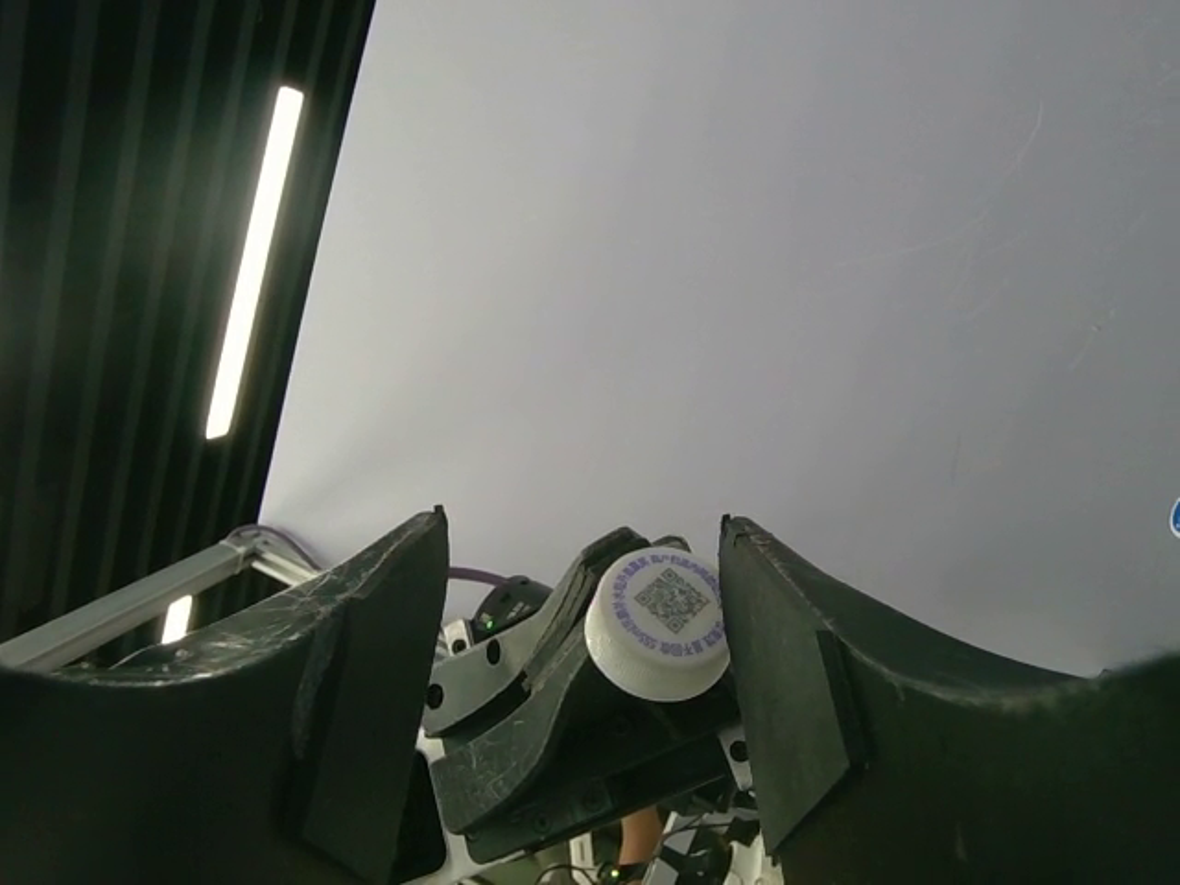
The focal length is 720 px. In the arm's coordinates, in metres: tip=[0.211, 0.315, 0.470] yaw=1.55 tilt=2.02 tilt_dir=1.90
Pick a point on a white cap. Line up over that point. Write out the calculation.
White cap: at (653, 618)
Spot straight below the gripper: (646, 563)
Gap right in the image ≈ -0.010 m
Gap up in the image ≈ -0.005 m
Image right, in the arm's axes = (cos(yaw), sin(yaw)) = (cos(1.55), sin(1.55)) = (0.021, 1.000)
Image up, in the arm's axes = (-sin(yaw), cos(yaw)) = (-1.000, 0.021)
Move = gap right · image right + gap up · image up = -0.010 · (0.021, 1.000) + (-0.005) · (-1.000, 0.021) = (0.005, -0.010) m
Target = tip + move = (0.211, 0.315) + (0.005, -0.010) = (0.216, 0.305) m
Length of the move = √(0.005² + (-0.010)²) = 0.011 m
Lined up before moving (within 0.02 m)? 0.011 < 0.02, so yes
